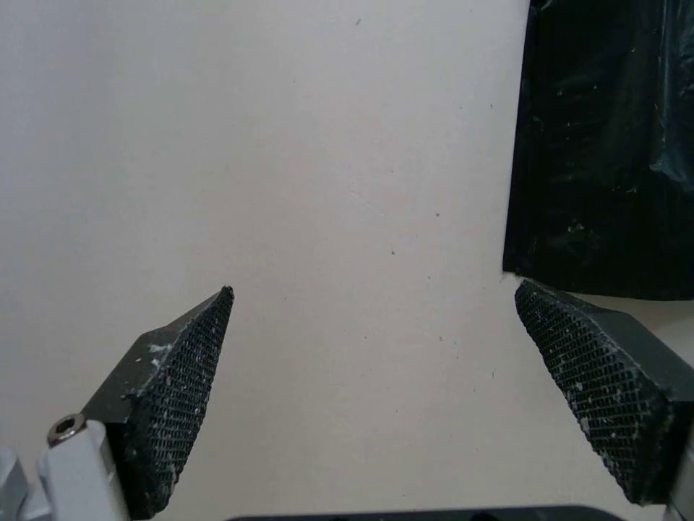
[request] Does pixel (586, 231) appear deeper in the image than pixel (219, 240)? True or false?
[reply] false
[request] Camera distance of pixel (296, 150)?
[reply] Around 50.3 cm.
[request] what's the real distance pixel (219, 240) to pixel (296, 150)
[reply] Around 15.1 cm, point to point.
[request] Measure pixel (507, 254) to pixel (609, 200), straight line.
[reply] Somewhere around 12.4 cm.
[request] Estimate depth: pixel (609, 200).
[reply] It's about 42.3 cm away.
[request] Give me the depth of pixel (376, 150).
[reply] The camera is 49.0 cm from pixel (376, 150).
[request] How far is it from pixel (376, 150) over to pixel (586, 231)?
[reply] ~27.9 cm
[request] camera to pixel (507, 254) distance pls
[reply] It's 48.3 cm away.
